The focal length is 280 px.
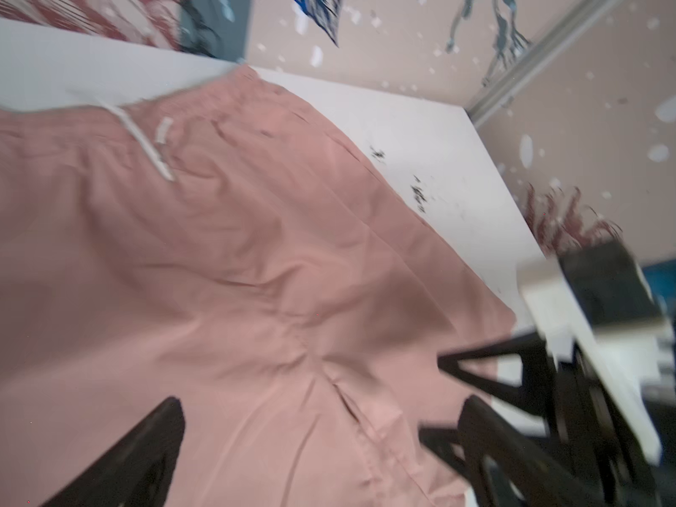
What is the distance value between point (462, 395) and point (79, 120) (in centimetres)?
50.3

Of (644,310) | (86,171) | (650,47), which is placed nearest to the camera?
(644,310)

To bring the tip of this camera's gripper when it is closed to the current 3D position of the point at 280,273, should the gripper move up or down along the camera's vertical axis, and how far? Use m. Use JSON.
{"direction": "up", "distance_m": 0.030}

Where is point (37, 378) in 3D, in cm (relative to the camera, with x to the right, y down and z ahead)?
(-20.8, 8.1, 18.5)

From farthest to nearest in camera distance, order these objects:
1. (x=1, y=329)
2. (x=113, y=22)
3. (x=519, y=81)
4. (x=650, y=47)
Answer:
(x=519, y=81) > (x=650, y=47) > (x=113, y=22) > (x=1, y=329)

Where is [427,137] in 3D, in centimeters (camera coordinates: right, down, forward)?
(17.0, -20.9, 55.7)

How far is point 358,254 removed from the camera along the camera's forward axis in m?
0.36

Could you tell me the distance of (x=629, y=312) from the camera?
134 millimetres

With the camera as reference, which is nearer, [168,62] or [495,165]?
[168,62]

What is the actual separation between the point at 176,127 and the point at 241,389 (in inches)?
10.56

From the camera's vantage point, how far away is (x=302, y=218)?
0.34 m

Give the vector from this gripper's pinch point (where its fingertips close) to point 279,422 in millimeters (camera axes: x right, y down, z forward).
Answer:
(-45, 89, 155)

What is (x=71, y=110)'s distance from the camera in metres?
0.26

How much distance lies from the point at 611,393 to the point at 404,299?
229mm

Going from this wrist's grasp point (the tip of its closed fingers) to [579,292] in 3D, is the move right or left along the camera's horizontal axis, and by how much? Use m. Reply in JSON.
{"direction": "right", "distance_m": 0.119}

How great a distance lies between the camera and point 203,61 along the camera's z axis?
1.180ft

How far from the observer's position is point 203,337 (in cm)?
24.4

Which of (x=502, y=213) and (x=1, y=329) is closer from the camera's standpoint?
(x=1, y=329)

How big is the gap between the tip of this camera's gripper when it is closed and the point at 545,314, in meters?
0.13

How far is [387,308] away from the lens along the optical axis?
0.35m

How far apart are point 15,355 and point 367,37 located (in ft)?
1.80

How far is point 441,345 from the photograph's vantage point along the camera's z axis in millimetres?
376

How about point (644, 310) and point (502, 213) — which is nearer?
point (644, 310)

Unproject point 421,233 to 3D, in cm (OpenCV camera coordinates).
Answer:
(12.5, -2.9, 44.0)

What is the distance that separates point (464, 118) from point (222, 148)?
57.3cm

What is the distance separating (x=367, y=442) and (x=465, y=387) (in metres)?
0.16

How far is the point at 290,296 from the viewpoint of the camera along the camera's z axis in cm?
29.9
